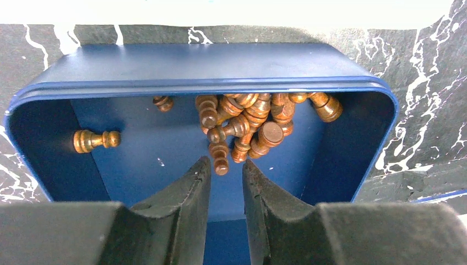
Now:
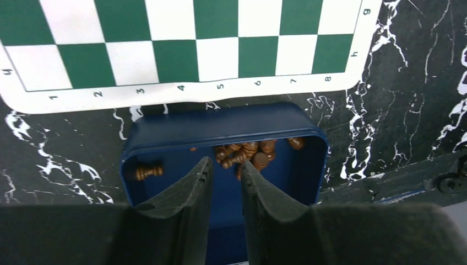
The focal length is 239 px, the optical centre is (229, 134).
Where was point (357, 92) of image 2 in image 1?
[433, 36]
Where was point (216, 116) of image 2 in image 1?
[205, 52]
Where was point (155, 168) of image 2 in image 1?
[104, 135]
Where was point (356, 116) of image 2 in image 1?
[421, 77]
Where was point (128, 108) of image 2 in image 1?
[51, 27]
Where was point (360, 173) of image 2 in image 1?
[403, 163]
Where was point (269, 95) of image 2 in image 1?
[295, 26]
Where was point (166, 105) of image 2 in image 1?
[118, 27]
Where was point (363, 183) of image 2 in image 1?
[401, 177]
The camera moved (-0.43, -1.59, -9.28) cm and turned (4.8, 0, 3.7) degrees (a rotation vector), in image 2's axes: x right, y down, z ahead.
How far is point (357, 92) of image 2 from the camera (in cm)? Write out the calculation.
In image 1: (433, 36)
Lens distortion: small
Corrected for the turn = (433, 36) rotated by (-4.8, 0, -3.7) degrees = (421, 46)
Parallax in x = 421 - 357 = 64 px
Pixels from centre = 421 - 229 = 192 px
Depth = (focal length × move right - pixels from centre × move ahead) / parallax = (239 × (-0.43) - 192 × (-9.28)) / 64 = (-102.77 - (-1781.76)) / 64 = 1678.99 / 64 = 26.2 cm
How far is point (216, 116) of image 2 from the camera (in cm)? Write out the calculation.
In image 1: (205, 52)
Lens distortion: small
Corrected for the turn = (205, 52) rotated by (-4.8, 0, -3.7) degrees = (201, 75)
Parallax in y = 75 - 116 = -41 px
Pixels from centre = 75 - 134 = -59 px
Depth = (focal length × move down - pixels from centre × move ahead) / parallax = (239 × (-1.59) - (-59) × (-9.28)) / (-41) = (-380.01 - 547.52) / (-41) = -927.53 / (-41) = 22.6 cm
